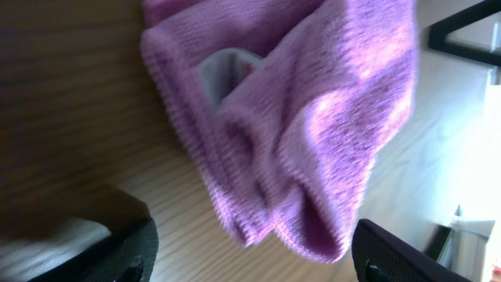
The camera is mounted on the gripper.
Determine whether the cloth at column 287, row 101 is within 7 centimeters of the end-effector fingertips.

Yes.

